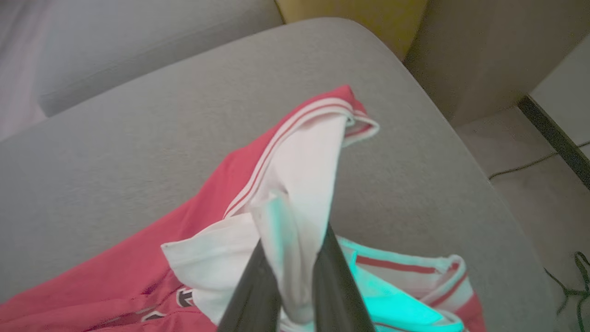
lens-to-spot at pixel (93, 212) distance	24.2 cm.
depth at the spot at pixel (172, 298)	18.7 cm.
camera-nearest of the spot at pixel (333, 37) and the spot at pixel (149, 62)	The spot at pixel (333, 37).
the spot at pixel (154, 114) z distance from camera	29.3 cm.
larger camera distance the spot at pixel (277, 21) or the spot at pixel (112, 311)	The spot at pixel (277, 21).
